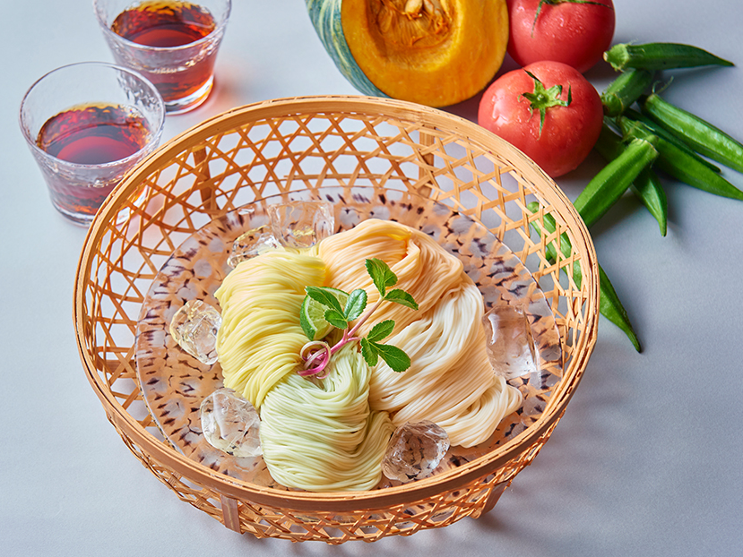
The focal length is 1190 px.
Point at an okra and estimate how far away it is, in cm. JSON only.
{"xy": [684, 165], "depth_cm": 72.9}
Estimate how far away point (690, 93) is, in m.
0.783
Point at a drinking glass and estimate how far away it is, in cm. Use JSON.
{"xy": [90, 132], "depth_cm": 72.7}
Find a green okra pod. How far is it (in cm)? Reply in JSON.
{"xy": [606, 287], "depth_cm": 67.6}
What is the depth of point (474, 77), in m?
0.746
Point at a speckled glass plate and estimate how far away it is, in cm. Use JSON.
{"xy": [349, 205], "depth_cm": 67.9}
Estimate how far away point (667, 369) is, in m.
0.662
